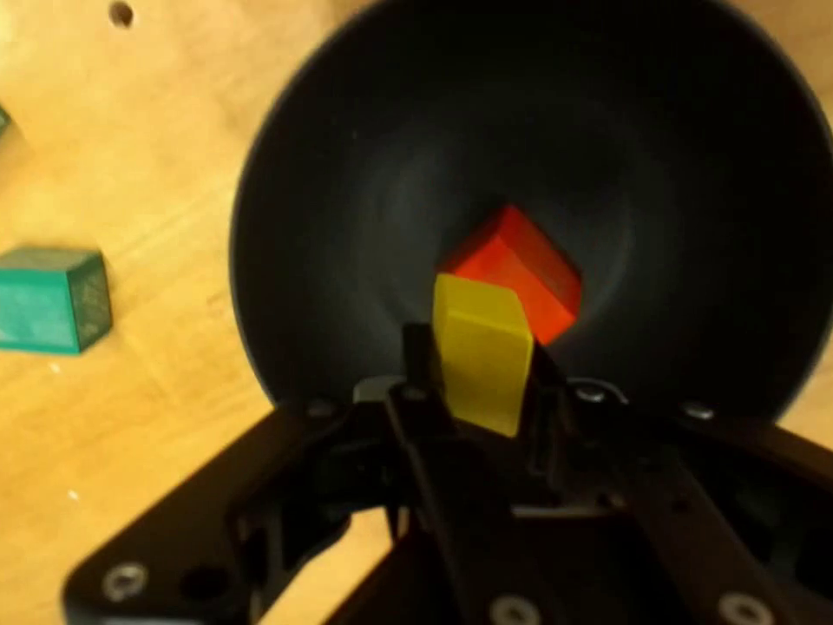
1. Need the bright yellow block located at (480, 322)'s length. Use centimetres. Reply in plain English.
close to 3.5 cm
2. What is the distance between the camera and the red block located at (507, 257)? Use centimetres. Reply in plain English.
It's about 21.0 cm away.
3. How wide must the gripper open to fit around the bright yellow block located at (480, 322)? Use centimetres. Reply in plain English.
Approximately 2.1 cm.
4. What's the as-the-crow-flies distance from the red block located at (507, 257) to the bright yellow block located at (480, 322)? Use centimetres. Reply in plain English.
Looks like 7.0 cm.
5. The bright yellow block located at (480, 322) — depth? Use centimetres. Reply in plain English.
It's roughly 14.6 cm from the lens.
